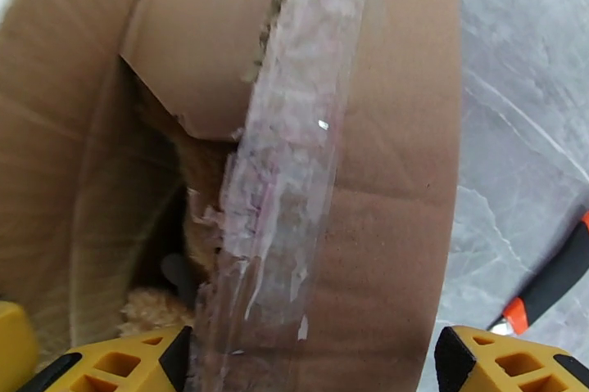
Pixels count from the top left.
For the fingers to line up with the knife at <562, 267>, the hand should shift 20.8 centimeters to the right.
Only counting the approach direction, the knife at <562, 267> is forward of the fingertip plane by 10.6 centimeters.
